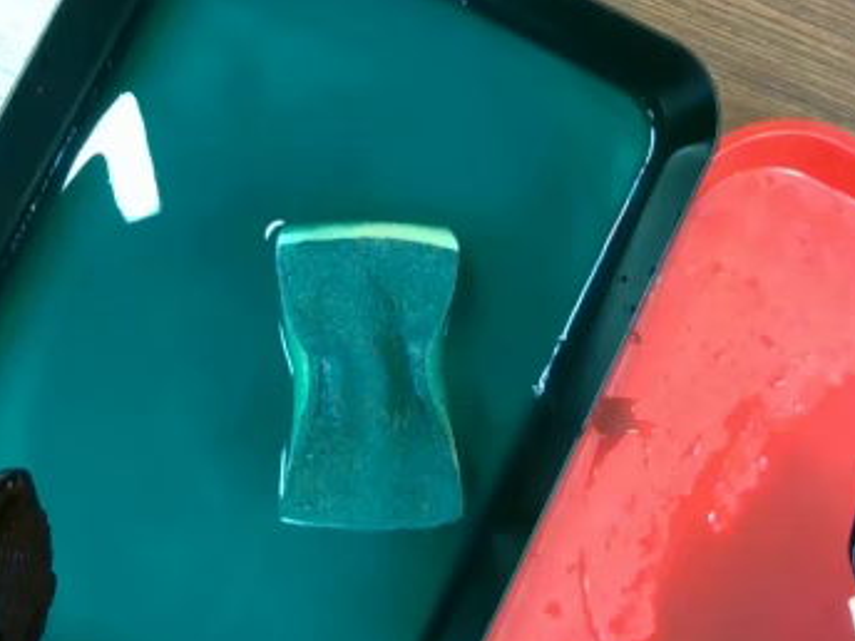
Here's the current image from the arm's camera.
In the tool frame, what's the up-or-down component of the offset to the green tray at <232, 55> from the tool axis, in mm? No need to be exact. Return JSON. Positive means up.
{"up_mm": 7}

Do you need to move left to be aligned with the green tray at <232, 55>? Return JSON.
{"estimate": true}

How far do the arm's fingertips sit from the sponge at <371, 376>, in mm? No need to be exact. Return JSON.
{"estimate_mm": 147}

Measured only along the gripper's pointing direction, how far away from the fingertips is the green tray at <232, 55>, in mm? No need to be exact. Return JSON.
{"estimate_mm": 190}

